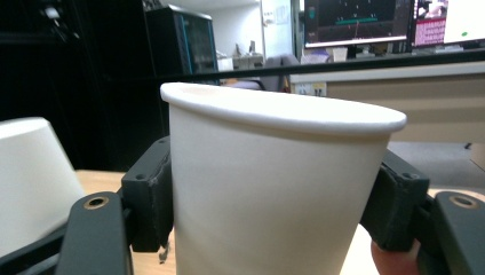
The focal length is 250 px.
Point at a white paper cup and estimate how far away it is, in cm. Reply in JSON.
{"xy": [277, 152], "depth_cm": 5.5}
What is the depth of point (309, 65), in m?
0.996
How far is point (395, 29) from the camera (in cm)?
149.5
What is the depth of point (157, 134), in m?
1.417
